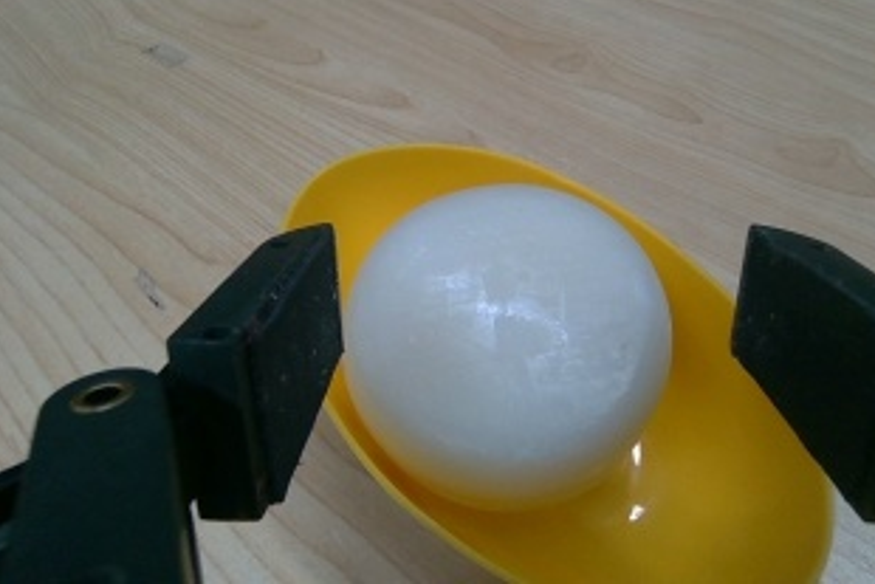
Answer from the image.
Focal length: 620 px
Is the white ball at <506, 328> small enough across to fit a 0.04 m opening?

no

